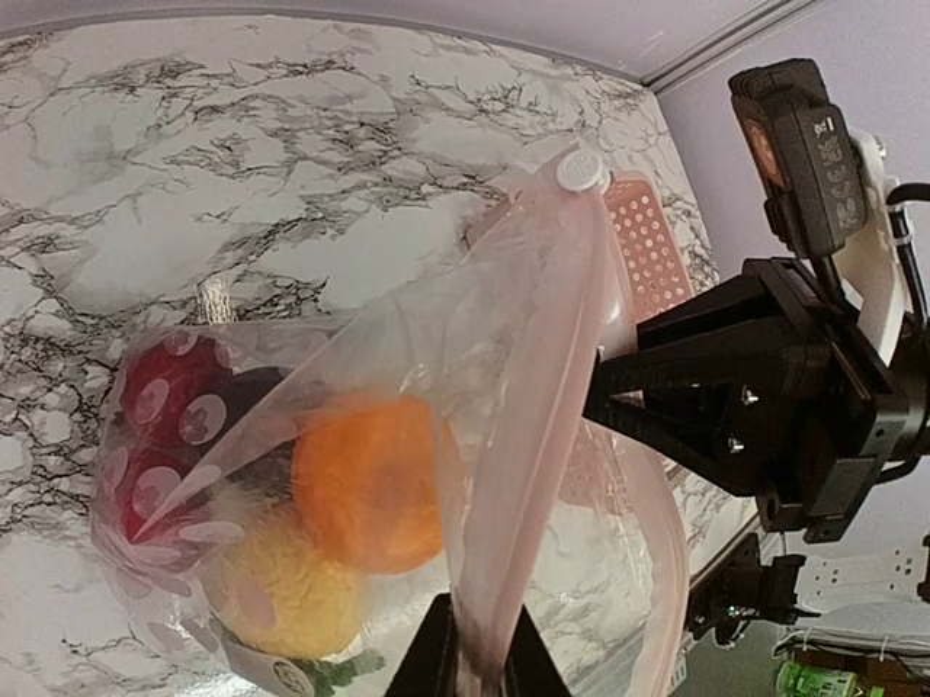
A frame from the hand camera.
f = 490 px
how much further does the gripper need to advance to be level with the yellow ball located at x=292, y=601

6.1 cm

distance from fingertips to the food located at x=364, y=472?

11.0 cm

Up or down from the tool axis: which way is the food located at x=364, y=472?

Down

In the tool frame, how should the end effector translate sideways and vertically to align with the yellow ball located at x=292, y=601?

Left 7.9 cm; down 8.5 cm

